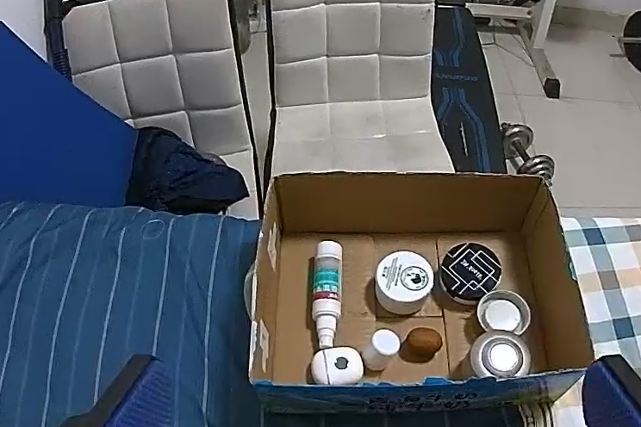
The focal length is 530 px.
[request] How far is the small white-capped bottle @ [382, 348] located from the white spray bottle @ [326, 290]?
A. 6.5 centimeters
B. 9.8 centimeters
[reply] B
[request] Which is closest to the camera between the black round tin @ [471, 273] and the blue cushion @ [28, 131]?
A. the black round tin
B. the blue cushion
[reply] A
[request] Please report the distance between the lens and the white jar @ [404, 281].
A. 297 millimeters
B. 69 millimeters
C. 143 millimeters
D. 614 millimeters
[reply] D
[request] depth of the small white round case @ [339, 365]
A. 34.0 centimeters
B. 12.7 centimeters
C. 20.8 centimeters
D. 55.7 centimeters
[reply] D
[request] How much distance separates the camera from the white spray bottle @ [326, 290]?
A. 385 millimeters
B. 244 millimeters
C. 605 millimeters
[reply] C
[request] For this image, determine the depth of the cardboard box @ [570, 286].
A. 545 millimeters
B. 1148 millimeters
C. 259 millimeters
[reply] A
